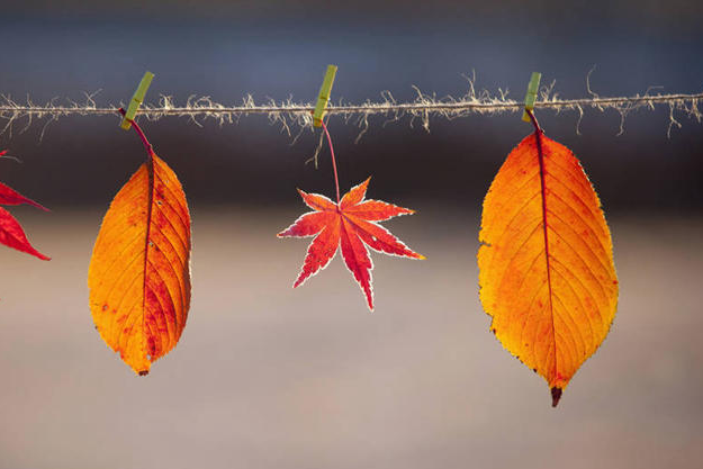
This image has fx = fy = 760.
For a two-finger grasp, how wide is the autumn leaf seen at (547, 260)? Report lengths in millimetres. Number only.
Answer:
49
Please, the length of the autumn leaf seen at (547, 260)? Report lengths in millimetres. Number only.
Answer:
105
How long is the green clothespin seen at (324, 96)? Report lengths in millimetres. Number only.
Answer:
26
